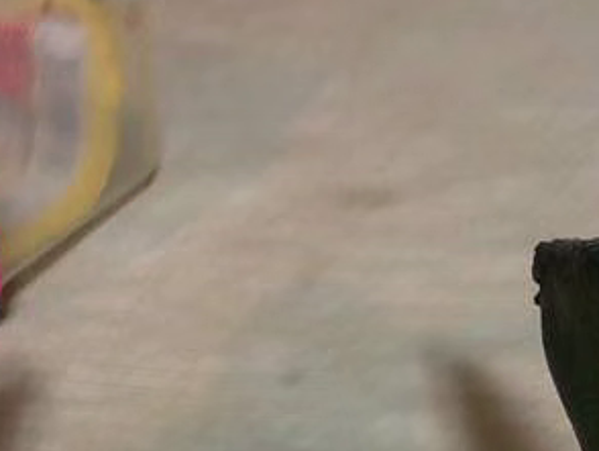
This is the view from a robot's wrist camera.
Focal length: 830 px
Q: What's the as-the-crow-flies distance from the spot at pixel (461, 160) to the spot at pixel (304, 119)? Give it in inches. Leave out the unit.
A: 1.9
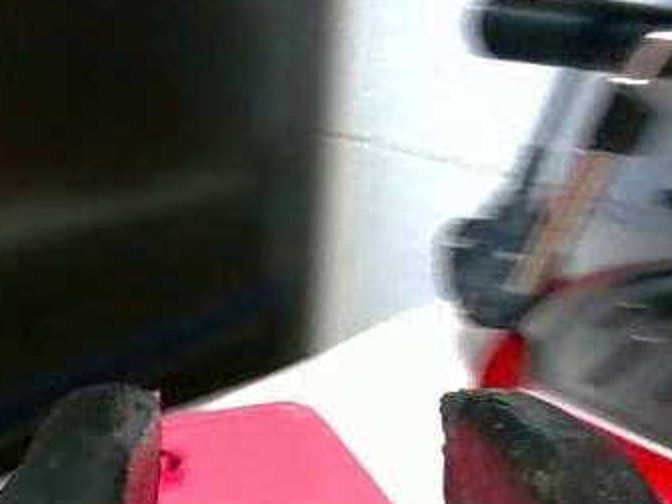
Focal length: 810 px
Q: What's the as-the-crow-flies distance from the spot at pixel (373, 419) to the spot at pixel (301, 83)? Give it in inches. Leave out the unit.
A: 10.2
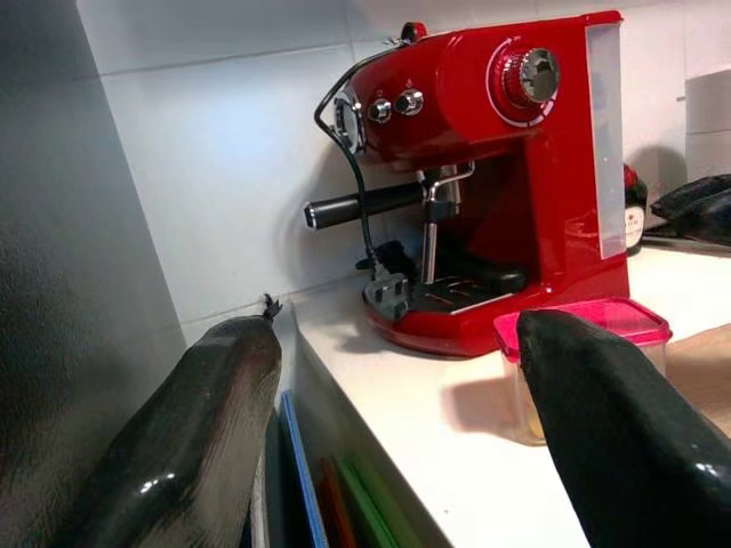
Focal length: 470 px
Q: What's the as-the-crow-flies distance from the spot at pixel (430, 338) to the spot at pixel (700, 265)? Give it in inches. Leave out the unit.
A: 14.5
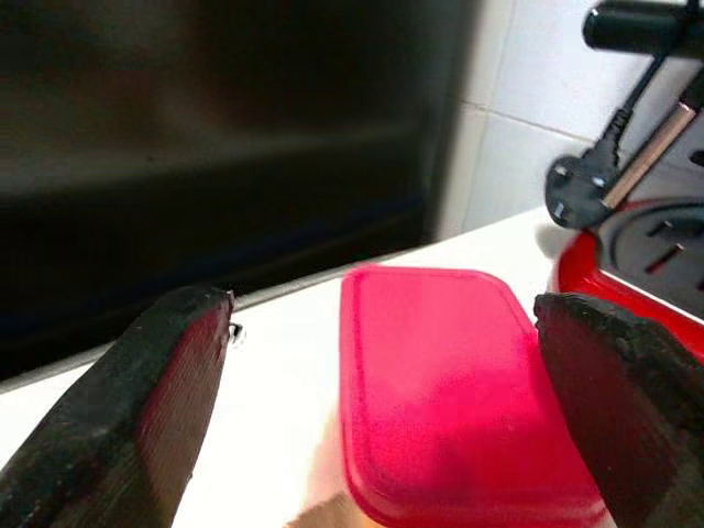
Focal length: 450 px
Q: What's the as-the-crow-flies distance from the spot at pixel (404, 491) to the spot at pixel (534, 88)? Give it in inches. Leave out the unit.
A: 18.2
